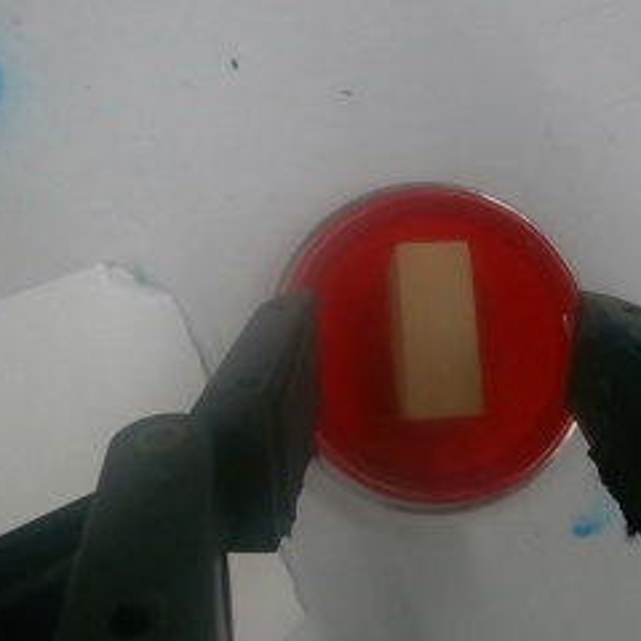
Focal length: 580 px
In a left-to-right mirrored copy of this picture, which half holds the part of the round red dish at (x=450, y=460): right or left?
left
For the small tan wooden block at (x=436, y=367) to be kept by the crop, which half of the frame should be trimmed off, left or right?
left
